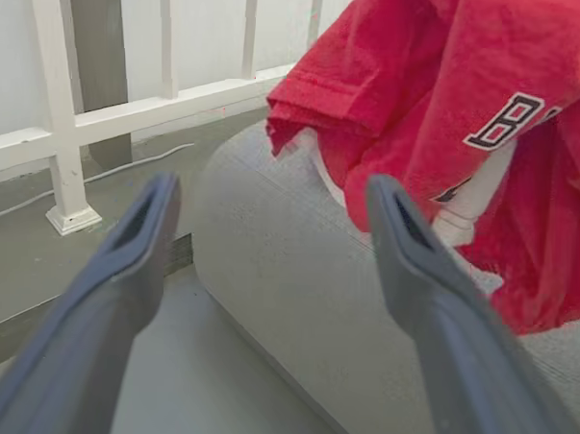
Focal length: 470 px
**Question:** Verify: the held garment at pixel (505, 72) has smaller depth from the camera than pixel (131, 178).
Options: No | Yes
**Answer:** Yes

